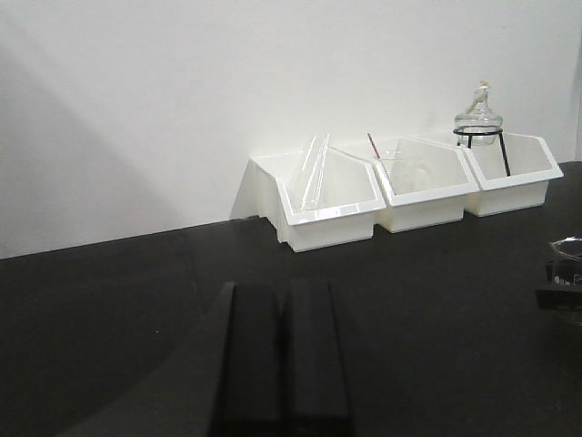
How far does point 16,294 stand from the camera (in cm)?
60.8

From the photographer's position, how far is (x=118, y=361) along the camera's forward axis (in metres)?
0.443

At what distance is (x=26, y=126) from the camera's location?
70.6cm

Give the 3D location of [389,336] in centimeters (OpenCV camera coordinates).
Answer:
(10.7, 13.6, 44.5)

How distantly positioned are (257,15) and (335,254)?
0.423 meters

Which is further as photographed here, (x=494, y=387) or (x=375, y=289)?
(x=375, y=289)

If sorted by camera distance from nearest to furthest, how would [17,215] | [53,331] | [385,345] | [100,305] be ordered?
[385,345] → [53,331] → [100,305] → [17,215]

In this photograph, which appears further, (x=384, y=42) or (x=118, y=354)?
(x=384, y=42)

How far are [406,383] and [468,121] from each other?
534 mm

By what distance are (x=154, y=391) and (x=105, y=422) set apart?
10mm

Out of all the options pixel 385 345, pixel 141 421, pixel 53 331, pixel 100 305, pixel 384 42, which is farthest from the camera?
pixel 384 42

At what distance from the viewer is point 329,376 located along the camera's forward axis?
0.079 metres

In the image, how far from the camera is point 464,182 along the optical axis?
0.706 m

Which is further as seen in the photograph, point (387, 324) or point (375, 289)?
point (375, 289)

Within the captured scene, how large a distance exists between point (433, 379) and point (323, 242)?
12.03 inches

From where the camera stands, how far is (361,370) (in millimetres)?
82

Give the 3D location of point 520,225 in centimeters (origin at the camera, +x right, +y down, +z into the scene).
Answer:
(36.3, 4.1, 68.7)

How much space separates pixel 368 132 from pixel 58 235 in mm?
587

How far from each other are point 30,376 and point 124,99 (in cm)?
44.9

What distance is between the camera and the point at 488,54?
903 mm

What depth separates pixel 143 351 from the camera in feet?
1.494

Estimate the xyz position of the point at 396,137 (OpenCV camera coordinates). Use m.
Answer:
(0.228, -0.120, 0.892)

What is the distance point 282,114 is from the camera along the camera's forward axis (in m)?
0.815
